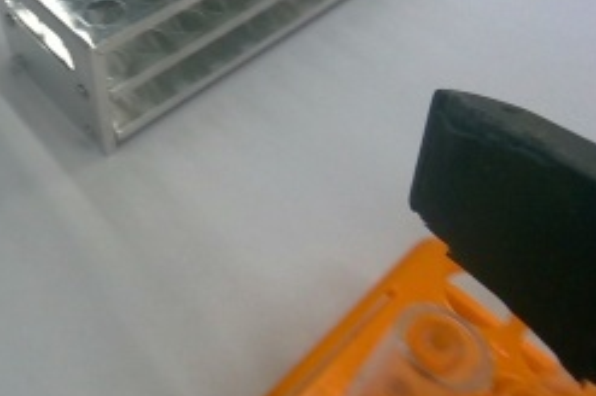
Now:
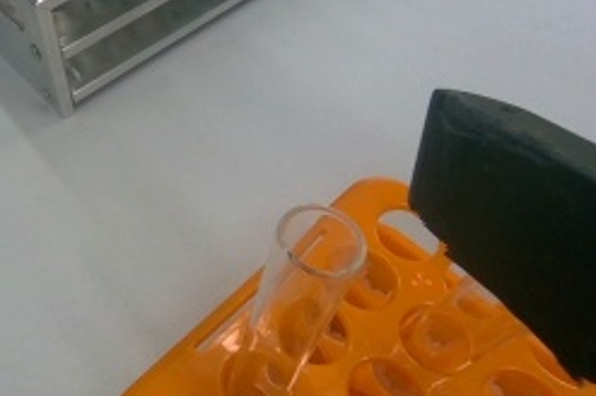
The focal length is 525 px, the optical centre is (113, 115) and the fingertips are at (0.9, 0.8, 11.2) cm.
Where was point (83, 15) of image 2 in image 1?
[131, 56]
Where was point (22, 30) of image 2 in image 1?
[69, 69]
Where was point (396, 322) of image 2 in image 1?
out of view
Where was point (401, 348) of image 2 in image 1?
out of view
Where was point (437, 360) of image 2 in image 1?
out of view
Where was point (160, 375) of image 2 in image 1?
out of view
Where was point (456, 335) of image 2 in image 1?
out of view
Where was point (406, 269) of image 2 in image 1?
[481, 338]
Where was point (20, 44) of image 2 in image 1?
[65, 82]
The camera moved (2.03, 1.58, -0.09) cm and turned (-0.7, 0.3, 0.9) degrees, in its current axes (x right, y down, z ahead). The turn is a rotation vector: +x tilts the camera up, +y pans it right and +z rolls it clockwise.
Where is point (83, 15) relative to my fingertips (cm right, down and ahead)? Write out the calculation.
Match in image 1: (131, 56)
Lens distortion: small
With the camera's turn undone = (131, 56) rotated by (0.7, -0.3, -0.9) degrees = (127, 49)
Shift in x = 127 - 83 = 44 px
Pixels from centre = 127 - 113 = 14 px
Depth = (focal length · move right - pixels from centre · move ahead) / shift = (525 · 2.03 - 14 · (-0.09)) / 44 = (1065.75 - (-1.26)) / 44 = 1067.01 / 44 = 24.3 cm
Right of the camera = (x - centre x) · depth / focal length = (83 - 113) · 24.3 / 525 = -1.4 cm
Down from the camera = (y - centre y) · depth / focal length = (15 - 115) · 24.3 / 525 = -4.6 cm
Offset = (right, down, depth) - fingertips = (-1.4, -4.6, 24.3) - (0.9, 0.8, 11.2) = (-2.3, -5.4, 13.1) cm
Would closing now pinch that exact spot? no
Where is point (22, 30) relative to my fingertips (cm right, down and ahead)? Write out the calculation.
Match in image 1: (69, 69)
Lens distortion: small
With the camera's turn undone = (69, 69) rotated by (0.7, -0.3, -0.9) degrees = (65, 63)
Shift in x = 65 - 22 = 43 px
Pixels from centre = 65 - 113 = -48 px
Depth = (focal length · move right - pixels from centre · move ahead) / shift = (525 · 2.03 - (-48) · (-0.09)) / 43 = (1065.75 - 4.32) / 43 = 1061.43 / 43 = 24.7 cm
Right of the camera = (x - centre x) · depth / focal length = (22 - 113) · 24.7 / 525 = -4.3 cm
Down from the camera = (y - centre y) · depth / focal length = (30 - 115) · 24.7 / 525 = -4.0 cm
Offset = (right, down, depth) - fingertips = (-4.3, -4.0, 24.7) - (0.9, 0.8, 11.2) = (-5.2, -4.8, 13.5) cm
Would closing now pinch that exact spot? no
